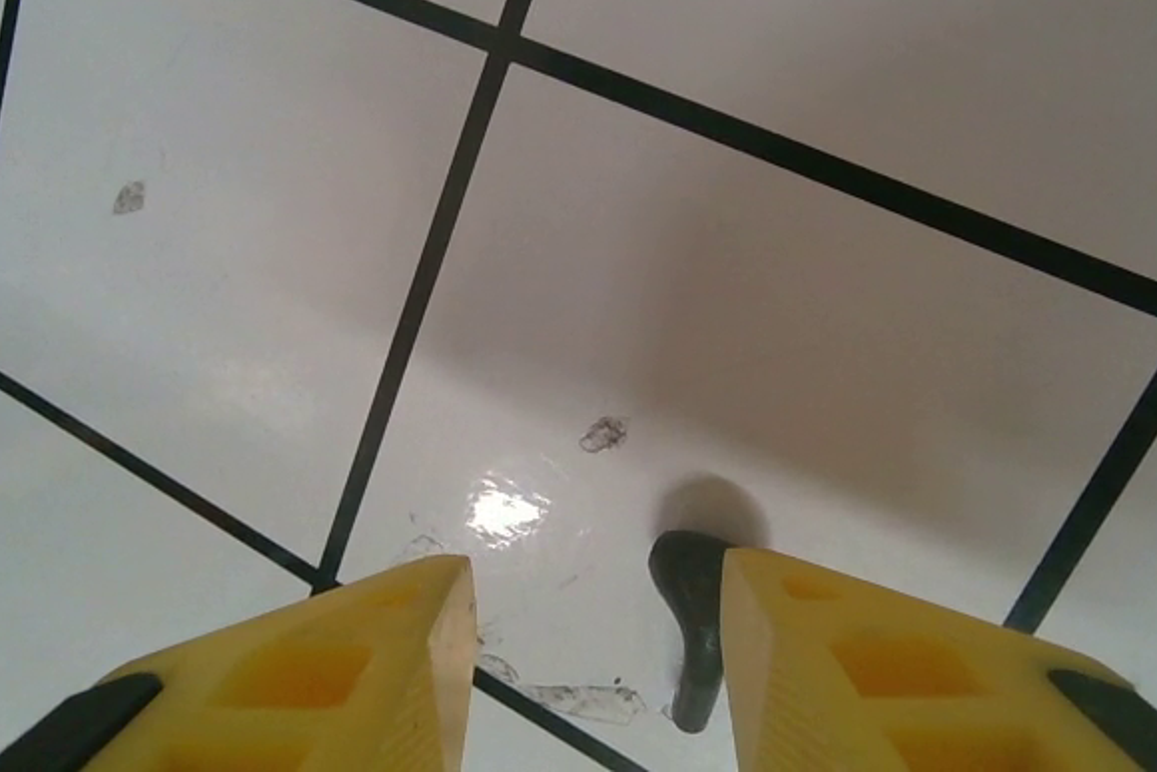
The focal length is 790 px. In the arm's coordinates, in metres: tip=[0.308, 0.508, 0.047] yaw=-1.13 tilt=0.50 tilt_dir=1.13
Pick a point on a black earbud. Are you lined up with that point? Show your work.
Black earbud: at (691, 623)
Where the gripper would land: (658, 510)
Offset right in the image ≈ 0.007 m
Offset up in the image ≈ -0.014 m
Image right, in the arm's axes = (cos(yaw), sin(yaw)) = (cos(-1.13), sin(-1.13)) = (0.427, -0.904)
Image up, in the arm's axes = (-sin(yaw), cos(yaw)) = (0.904, 0.427)
Move = offset right * image right + offset up * image up = 0.007 * (0.427, -0.904) + (-0.014) * (0.904, 0.427) = (-0.010, -0.012) m
New position = tip + move = (0.308, 0.508) + (-0.010, -0.012) = (0.298, 0.496) m
Distance to move = sqrt((-0.010)^2 + (-0.012)^2) = 0.016 m
Lined up (within 0.02 m)? 0.016 < 0.02, so yes
